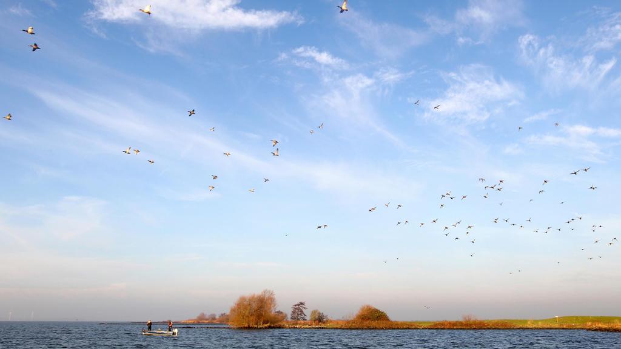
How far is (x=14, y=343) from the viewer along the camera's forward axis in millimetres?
77125

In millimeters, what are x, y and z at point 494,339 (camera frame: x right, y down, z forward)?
(34928, 31245, 77750)

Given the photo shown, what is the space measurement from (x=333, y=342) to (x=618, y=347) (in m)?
41.6

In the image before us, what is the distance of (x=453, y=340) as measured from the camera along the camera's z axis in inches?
2931

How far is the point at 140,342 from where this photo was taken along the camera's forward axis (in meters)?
74.7

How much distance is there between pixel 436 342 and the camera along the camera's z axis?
71.0 m

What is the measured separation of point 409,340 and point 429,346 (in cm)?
1472

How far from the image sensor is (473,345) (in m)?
63.4

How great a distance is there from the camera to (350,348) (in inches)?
2333

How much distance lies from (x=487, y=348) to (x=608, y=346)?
1596cm

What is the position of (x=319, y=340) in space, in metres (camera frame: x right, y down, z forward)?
(1.72, 32.36, 79.94)

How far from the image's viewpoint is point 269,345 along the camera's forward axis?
2564 inches

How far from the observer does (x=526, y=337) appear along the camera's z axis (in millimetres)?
79562

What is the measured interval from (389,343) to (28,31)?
207ft

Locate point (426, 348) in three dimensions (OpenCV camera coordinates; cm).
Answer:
(1703, 2562, 6041)

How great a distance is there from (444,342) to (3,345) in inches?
3124

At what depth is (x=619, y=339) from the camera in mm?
70688
